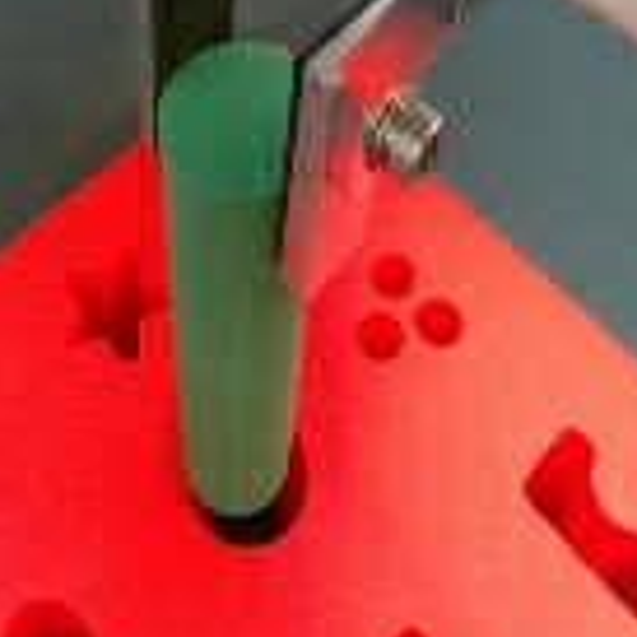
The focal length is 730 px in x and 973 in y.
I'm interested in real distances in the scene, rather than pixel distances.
| dist the spot at pixel (104, 160) to the spot at pixel (258, 258) | 18.3cm. |
| farther from viewpoint the spot at pixel (258, 258) vs the spot at pixel (272, 574) | The spot at pixel (272, 574). |
| spatial distance the spot at pixel (546, 341) to the spot at pixel (272, 574) | 10.7cm. |
| distance camera to the spot at pixel (378, 532) | 21.2cm. |
